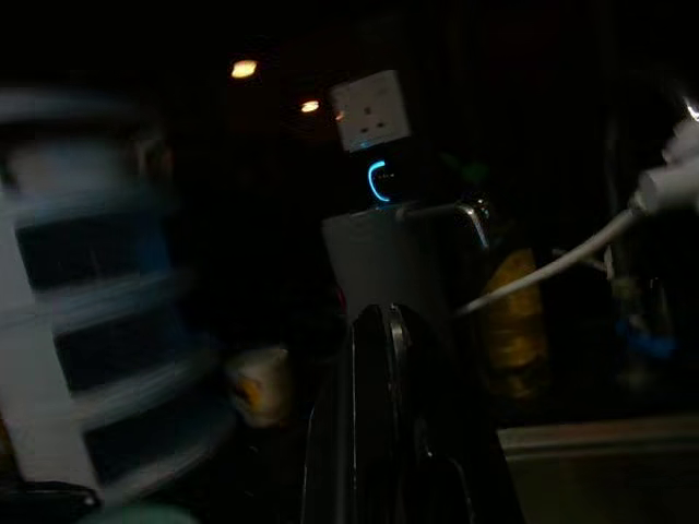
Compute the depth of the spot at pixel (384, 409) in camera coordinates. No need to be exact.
Approximately 7 cm.

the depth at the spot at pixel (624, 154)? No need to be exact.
Approximately 43 cm.

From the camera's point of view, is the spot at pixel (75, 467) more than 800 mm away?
No.

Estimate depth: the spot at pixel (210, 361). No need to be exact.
Approximately 51 cm.

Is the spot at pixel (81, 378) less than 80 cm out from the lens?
Yes.

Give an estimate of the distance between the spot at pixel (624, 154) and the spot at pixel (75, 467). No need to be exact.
Approximately 62 cm.

